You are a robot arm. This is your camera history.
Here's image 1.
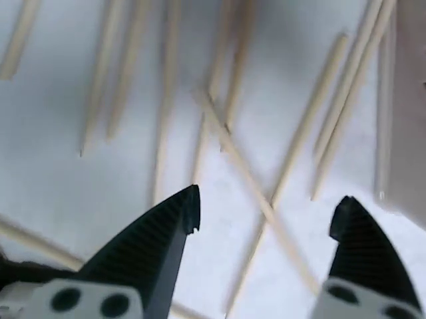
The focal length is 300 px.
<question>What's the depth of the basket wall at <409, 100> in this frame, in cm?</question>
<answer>roughly 17.4cm</answer>
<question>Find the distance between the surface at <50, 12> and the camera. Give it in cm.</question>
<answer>roughly 14.9cm</answer>
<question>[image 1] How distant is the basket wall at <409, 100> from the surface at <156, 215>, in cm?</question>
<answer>roughly 15.7cm</answer>
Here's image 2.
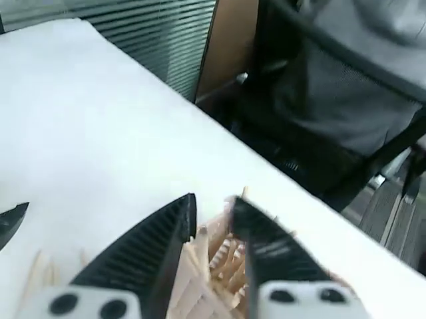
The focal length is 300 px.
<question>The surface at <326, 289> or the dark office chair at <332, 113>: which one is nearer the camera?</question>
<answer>the surface at <326, 289></answer>
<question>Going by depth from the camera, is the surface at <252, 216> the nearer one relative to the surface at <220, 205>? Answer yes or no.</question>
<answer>yes</answer>
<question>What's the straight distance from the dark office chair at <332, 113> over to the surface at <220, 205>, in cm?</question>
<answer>roughly 39.3cm</answer>
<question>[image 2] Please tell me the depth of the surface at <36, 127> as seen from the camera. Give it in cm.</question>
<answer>roughly 49.4cm</answer>
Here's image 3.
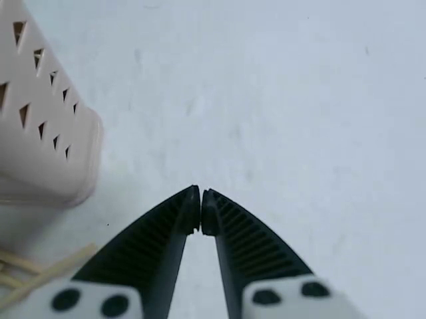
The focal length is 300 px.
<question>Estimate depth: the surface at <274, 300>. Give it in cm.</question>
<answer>roughly 7.4cm</answer>
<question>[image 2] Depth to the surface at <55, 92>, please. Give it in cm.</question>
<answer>roughly 55.9cm</answer>
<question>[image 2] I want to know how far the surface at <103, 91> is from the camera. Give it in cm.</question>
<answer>roughly 58.9cm</answer>
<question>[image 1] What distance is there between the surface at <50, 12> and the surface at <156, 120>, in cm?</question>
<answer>roughly 7.3cm</answer>
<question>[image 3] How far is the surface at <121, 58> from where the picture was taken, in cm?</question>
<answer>roughly 25.9cm</answer>
